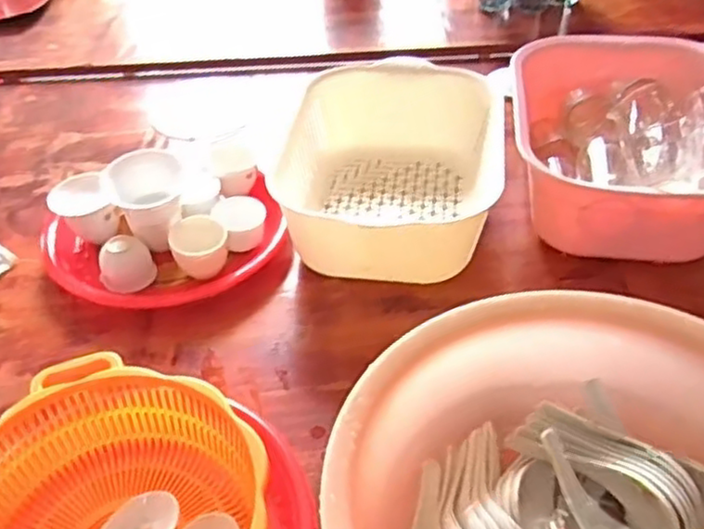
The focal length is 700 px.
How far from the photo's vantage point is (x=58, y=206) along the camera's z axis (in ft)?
2.26

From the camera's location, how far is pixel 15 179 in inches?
33.28

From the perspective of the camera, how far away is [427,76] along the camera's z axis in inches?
31.43

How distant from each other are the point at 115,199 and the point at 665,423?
523mm

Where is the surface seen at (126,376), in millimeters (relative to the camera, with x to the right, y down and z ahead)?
(-167, 83, 507)

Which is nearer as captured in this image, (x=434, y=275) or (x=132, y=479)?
(x=132, y=479)

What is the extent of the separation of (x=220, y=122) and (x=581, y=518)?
657 millimetres

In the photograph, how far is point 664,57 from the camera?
78.6cm

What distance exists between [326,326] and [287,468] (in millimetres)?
180

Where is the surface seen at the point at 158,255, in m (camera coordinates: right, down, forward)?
(-0.199, -0.009, 0.710)

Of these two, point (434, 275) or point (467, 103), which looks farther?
point (467, 103)

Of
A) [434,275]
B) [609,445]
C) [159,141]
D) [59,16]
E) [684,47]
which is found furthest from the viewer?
[59,16]

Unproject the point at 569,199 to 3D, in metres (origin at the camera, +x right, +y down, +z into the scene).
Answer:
(0.198, -0.058, 0.648)

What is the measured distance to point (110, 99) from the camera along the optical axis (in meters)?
0.98

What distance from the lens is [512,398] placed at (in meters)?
0.55

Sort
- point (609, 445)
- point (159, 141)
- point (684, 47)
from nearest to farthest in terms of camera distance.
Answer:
point (609, 445) → point (684, 47) → point (159, 141)

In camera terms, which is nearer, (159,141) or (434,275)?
(434,275)

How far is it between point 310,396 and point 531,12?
29.45 inches

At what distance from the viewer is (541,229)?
713mm

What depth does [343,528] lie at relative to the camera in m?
0.40

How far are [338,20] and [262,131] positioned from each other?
1.808 feet

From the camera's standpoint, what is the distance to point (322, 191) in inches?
31.76

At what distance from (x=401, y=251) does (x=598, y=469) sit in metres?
0.27
